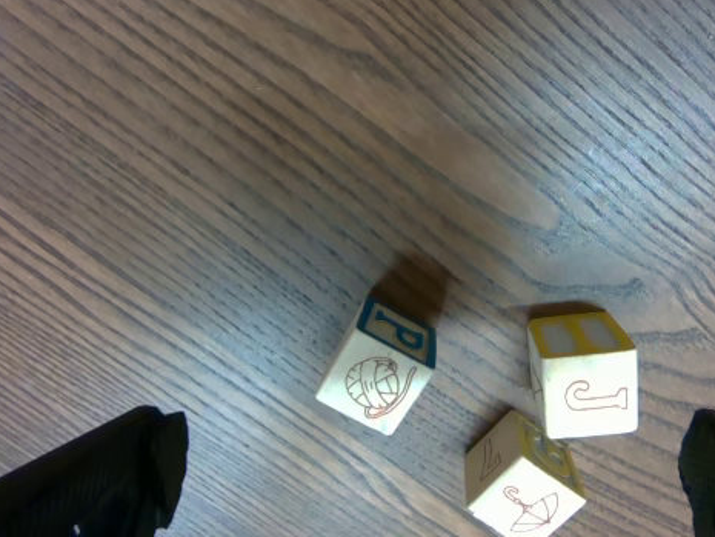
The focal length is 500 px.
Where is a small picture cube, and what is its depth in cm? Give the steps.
Pixel: (383, 366)
Edges: (355, 419), (406, 318)
Apparent size = sqrt((406 - 355)^2 + (419 - 318)^2) = 113 px
True size ≈ 3.9 cm
Distance from the camera = focal length * true size / apparent size = 500 * 3.9 / 113 = 17.3 cm
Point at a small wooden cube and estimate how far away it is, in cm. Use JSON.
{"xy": [526, 496], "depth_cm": 17.4}
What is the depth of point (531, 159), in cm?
16.8
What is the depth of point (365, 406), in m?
0.166
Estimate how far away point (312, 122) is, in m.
0.169
